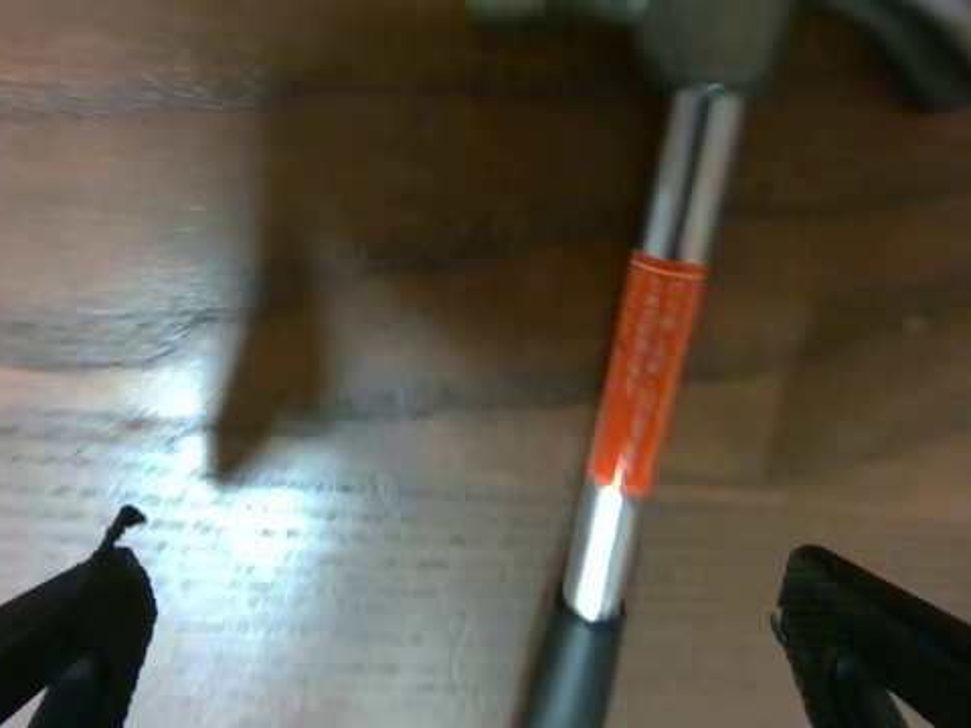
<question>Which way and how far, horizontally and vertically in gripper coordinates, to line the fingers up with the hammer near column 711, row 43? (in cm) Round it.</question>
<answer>The gripper should go 3 centimeters right and 7 centimeters up.</answer>
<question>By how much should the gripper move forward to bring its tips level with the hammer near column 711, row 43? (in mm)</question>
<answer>Roughly 10 millimeters ahead of the tips.</answer>
